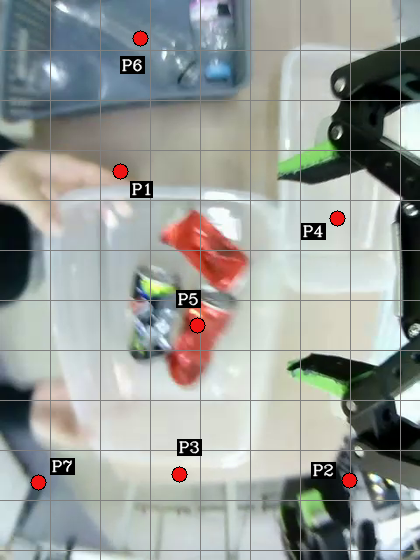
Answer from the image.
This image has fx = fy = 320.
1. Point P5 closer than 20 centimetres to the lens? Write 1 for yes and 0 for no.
0
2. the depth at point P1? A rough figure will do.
44 centimetres
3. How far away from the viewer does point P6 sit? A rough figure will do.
33 centimetres
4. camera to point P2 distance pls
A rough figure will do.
193 centimetres
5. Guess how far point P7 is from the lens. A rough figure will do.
209 centimetres
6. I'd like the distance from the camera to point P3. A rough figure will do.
72 centimetres
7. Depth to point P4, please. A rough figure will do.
48 centimetres
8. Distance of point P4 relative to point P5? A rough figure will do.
30 centimetres
